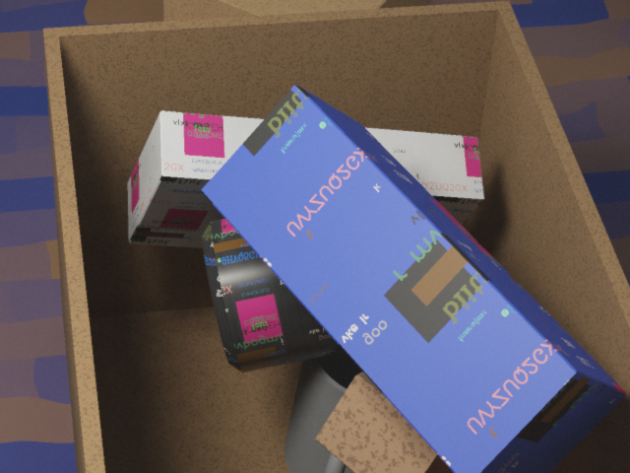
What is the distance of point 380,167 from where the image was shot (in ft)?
2.66

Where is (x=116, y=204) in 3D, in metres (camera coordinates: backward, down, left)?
(-1.036, -0.019, 0.117)

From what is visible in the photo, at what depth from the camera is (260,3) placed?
1.27 metres

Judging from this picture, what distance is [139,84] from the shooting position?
3.209 feet

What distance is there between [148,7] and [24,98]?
14.0cm

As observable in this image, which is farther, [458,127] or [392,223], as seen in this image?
[458,127]

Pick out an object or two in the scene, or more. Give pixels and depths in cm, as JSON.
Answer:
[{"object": "box", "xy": [409, 293], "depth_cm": 78.2}]

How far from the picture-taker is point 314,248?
0.81 meters

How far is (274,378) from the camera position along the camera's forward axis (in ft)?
3.50

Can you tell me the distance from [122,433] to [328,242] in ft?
0.91

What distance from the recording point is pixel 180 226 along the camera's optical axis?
966 millimetres

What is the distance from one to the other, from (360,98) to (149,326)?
0.20 m

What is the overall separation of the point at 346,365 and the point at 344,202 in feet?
0.75

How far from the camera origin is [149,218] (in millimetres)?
954

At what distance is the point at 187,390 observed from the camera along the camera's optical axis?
3.464ft

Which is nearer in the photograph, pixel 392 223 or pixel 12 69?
pixel 392 223

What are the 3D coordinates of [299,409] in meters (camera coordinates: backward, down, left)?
(-0.970, 0.095, 0.008)

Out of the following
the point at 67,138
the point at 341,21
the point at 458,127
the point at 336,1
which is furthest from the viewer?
the point at 336,1
